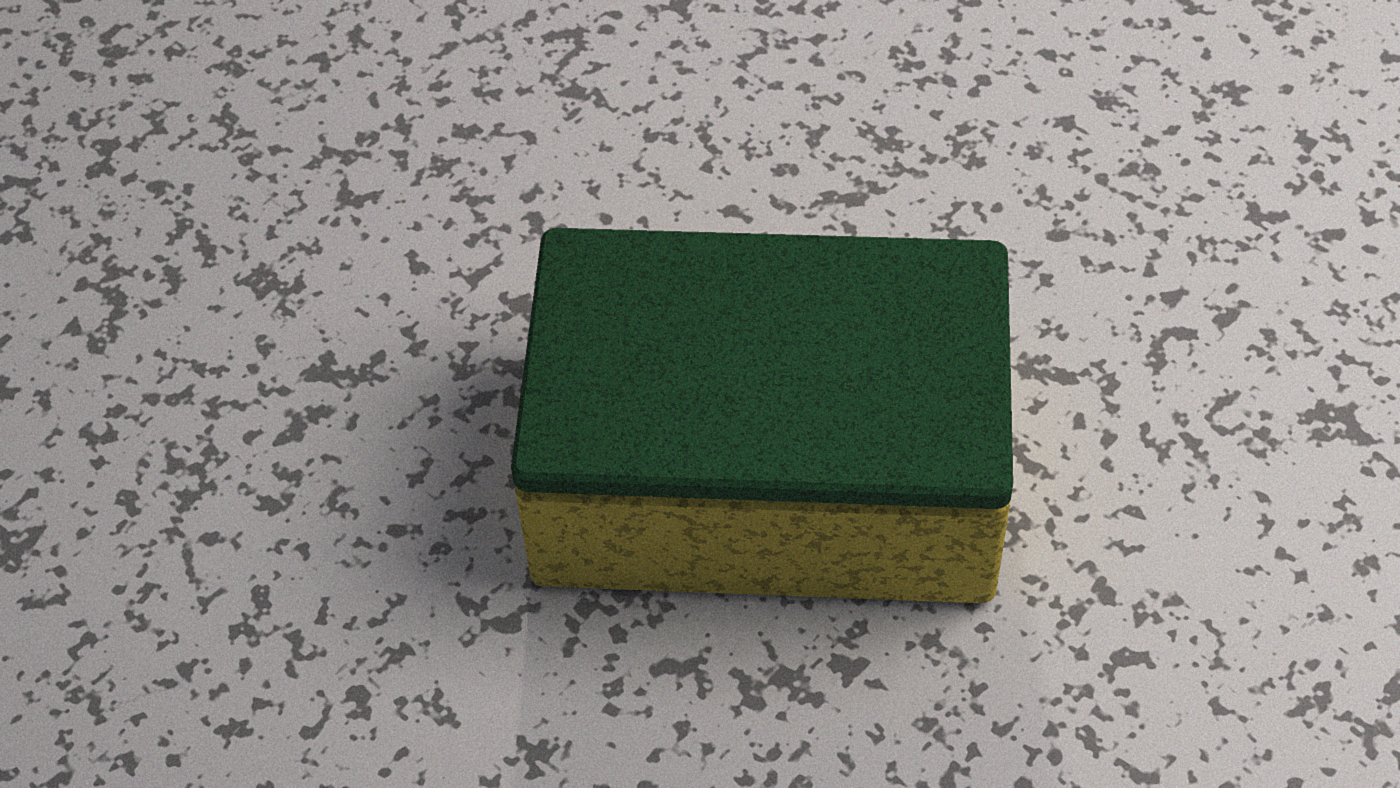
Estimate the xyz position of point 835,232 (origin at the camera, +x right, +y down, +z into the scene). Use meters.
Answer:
(0.029, -0.034, 0.473)

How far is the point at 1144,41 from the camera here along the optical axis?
0.503 m

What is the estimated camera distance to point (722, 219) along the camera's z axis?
1.563 ft

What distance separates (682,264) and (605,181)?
0.232ft

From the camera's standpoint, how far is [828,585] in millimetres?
416

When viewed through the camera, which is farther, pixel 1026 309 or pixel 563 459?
pixel 1026 309

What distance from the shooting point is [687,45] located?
0.506m

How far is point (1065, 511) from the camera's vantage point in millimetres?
432

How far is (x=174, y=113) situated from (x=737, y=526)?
0.180 m

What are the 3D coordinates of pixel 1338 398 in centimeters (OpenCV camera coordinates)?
(12.7, 0.1, 44.5)

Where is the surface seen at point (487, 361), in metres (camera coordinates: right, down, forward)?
(-0.043, -0.007, 0.457)

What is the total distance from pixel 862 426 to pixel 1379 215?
5.67 inches

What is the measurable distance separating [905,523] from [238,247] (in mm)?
165

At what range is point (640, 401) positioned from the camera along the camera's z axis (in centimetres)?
40.1

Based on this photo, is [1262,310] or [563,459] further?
[1262,310]

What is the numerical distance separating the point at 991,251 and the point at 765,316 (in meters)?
0.045

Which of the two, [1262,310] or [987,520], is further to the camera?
[1262,310]

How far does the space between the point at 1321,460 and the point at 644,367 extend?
0.136 meters

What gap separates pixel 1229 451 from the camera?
1.439 ft

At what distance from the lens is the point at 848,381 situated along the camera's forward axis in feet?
1.319

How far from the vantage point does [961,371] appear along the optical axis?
40.3 cm
